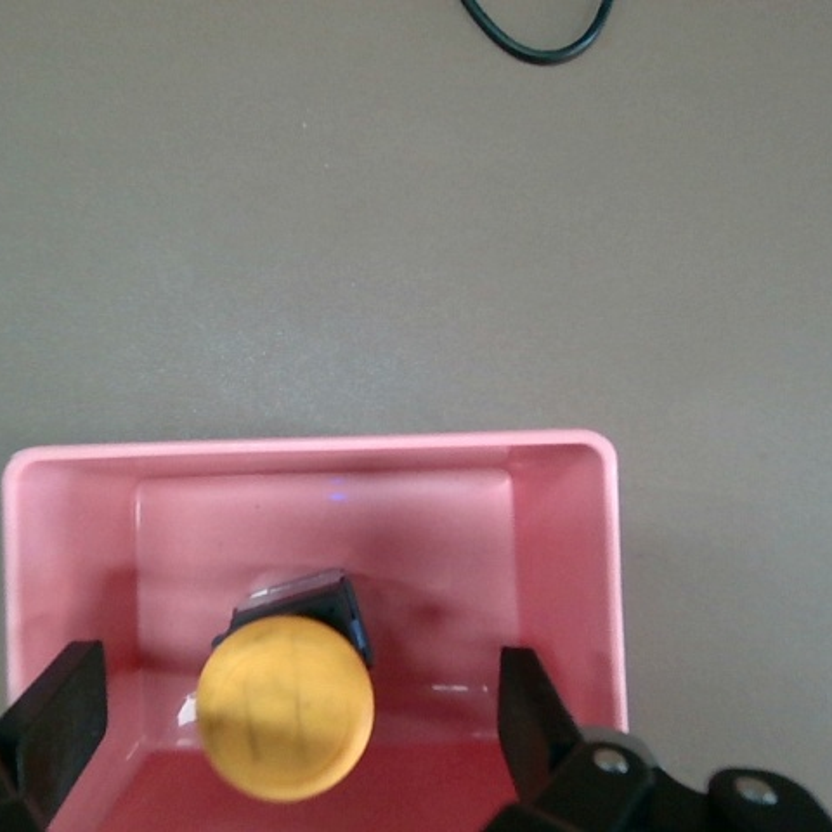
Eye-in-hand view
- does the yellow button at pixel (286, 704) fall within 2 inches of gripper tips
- Yes.
